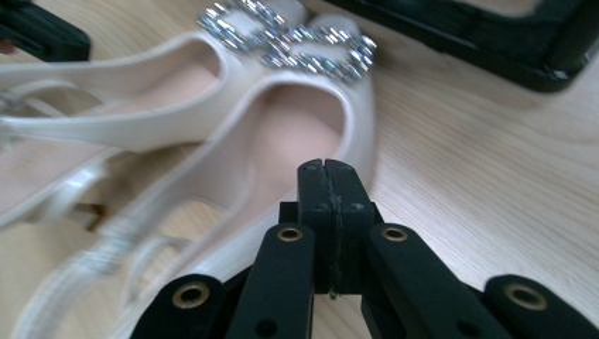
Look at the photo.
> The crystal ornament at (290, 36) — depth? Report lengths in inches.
7.2in.
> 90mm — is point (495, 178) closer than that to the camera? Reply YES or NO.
NO
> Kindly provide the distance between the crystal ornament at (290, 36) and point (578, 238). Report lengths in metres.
About 0.177m.
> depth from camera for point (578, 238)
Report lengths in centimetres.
13.6cm or so.
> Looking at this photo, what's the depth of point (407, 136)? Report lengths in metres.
0.176m from the camera.
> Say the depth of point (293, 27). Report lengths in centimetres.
19.1cm.
